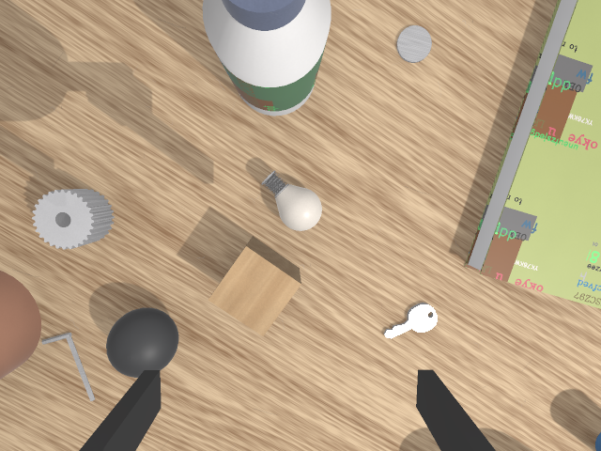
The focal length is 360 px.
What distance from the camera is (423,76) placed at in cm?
22.0

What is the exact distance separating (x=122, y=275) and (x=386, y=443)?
0.213 meters

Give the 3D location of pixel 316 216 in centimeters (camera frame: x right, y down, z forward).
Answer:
(1.0, -0.5, 20.7)

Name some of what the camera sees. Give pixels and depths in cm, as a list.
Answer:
- hex key (76, 359): 23.2 cm
- ball (142, 341): 19.6 cm
- bottle (269, 48): 12.8 cm
- coin (414, 43): 21.6 cm
- cube (257, 287): 19.5 cm
- bulb (295, 204): 20.2 cm

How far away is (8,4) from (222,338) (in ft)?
0.777

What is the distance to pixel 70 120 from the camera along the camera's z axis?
0.710 ft

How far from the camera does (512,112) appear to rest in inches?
8.84

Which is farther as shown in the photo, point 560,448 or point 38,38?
point 560,448

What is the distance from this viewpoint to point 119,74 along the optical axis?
21.4 cm

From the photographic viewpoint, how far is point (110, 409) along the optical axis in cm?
24.0

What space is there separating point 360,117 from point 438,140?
52 millimetres

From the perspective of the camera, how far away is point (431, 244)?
0.233 m

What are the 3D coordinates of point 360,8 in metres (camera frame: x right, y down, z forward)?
(0.036, -0.130, 0.214)

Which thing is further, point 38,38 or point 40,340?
point 40,340

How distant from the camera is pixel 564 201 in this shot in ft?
0.696

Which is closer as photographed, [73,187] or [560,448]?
[73,187]

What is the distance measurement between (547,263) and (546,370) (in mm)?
86

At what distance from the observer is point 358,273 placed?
0.234 m
